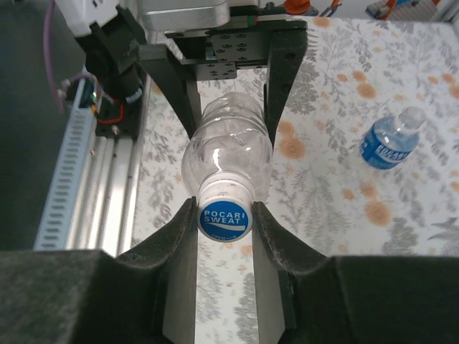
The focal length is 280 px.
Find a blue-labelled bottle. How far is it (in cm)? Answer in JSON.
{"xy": [226, 163], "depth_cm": 17.0}
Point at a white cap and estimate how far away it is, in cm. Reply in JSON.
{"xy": [226, 193], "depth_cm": 14.1}
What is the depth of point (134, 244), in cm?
39.7
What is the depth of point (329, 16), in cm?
73.6
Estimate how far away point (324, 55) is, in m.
0.607
